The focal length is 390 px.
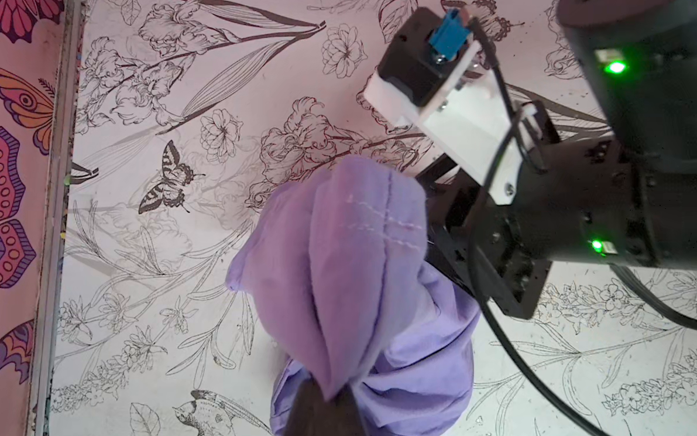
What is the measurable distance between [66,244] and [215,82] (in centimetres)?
26.3

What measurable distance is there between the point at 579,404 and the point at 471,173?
311mm

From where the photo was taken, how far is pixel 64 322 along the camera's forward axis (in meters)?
0.464

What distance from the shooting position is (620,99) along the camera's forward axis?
0.128m

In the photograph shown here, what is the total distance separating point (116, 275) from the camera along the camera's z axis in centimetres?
46.4

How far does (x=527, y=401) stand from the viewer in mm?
409

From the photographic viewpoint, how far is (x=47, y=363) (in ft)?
1.564

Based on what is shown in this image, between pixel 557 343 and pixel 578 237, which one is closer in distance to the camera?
pixel 578 237

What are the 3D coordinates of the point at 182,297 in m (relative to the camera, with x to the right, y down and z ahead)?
(-0.192, 0.083, 0.453)

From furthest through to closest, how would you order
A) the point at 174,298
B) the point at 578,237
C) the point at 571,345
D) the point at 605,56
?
the point at 174,298 > the point at 571,345 > the point at 578,237 > the point at 605,56

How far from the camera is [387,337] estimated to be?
0.104 meters

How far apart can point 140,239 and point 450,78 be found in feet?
1.370

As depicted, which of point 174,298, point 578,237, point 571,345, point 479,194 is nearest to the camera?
point 578,237

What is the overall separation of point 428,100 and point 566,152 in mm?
69

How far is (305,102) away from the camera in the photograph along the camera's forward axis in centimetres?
46.2

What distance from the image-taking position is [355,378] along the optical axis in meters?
0.093

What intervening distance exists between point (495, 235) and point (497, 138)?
4.6 centimetres

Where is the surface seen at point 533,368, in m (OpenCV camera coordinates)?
(0.180, 0.135, 0.411)

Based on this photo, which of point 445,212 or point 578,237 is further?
point 445,212

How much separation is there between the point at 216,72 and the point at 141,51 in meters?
0.112

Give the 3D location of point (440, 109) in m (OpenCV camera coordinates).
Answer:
(0.045, -0.051, 0.194)

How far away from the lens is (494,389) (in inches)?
16.25

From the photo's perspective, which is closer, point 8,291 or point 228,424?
point 228,424
